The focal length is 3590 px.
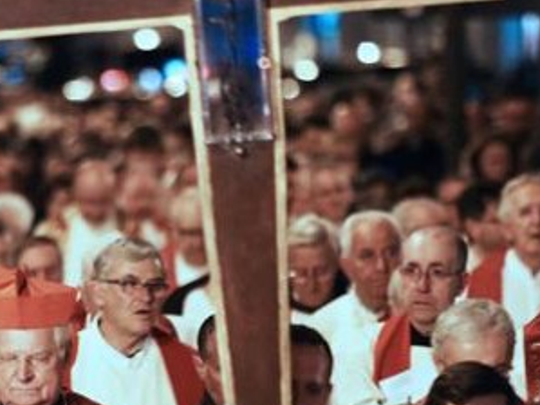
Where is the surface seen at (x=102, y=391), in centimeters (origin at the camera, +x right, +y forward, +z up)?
(-53, 1138, -60)

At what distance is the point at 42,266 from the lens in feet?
41.9

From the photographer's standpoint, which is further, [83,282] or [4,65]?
[4,65]

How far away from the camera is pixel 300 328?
9.18 m

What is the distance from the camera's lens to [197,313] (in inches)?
523

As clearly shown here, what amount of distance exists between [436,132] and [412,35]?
57.3 feet

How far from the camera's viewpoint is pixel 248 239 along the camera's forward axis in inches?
310

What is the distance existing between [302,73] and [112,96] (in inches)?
169

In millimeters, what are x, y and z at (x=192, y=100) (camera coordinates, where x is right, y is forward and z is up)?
(-171, 7945, 226)

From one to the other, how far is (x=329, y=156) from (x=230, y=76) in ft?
35.6

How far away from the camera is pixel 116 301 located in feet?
36.7

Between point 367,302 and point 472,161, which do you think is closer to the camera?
point 367,302

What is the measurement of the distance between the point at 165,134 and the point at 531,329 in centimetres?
1430

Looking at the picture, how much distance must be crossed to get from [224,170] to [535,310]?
5.27 metres

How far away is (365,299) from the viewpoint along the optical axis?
12.6 meters

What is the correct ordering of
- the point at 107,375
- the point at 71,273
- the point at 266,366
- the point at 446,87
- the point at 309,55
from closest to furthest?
the point at 266,366, the point at 107,375, the point at 71,273, the point at 446,87, the point at 309,55

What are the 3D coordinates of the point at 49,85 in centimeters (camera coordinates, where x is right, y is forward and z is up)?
(-320, 5225, 170)

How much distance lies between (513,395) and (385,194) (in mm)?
7761

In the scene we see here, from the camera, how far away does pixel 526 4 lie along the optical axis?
1862cm

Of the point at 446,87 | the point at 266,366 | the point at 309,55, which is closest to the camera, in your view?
the point at 266,366

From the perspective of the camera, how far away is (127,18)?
8.16m

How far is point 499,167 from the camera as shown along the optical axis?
60.3 ft

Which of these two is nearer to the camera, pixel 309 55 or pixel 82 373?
pixel 82 373
